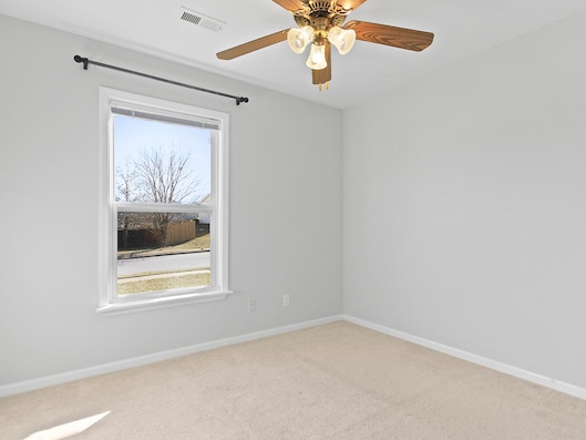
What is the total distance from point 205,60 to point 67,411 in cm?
275

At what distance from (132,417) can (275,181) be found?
7.88 ft

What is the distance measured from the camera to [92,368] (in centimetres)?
273

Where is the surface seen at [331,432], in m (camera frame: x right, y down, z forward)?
(0.21, 1.17, 2.03)

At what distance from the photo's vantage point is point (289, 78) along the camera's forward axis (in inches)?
138

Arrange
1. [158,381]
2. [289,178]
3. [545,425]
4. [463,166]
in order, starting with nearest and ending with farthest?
[545,425] < [158,381] < [463,166] < [289,178]

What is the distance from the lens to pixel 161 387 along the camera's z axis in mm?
2556

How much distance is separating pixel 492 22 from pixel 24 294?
3.71 metres

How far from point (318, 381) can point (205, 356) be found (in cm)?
106

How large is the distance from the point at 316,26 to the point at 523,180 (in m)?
1.97

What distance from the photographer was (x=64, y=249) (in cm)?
264

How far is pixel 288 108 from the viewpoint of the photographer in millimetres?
3915

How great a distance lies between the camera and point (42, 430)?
2024 millimetres

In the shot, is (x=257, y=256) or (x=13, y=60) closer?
(x=13, y=60)

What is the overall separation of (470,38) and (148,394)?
11.2 feet

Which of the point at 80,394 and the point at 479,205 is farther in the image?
the point at 479,205

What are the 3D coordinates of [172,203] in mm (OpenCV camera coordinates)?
(-1063, -145, 3233)

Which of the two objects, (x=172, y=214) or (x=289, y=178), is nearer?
(x=172, y=214)

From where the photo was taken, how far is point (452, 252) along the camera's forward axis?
10.8ft

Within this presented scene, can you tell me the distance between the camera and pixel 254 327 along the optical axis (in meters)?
3.66

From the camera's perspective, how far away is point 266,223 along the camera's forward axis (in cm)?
375

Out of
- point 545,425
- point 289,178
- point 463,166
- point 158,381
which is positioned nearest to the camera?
point 545,425

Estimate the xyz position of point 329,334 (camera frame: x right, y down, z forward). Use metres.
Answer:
(0.37, 1.17, 3.80)
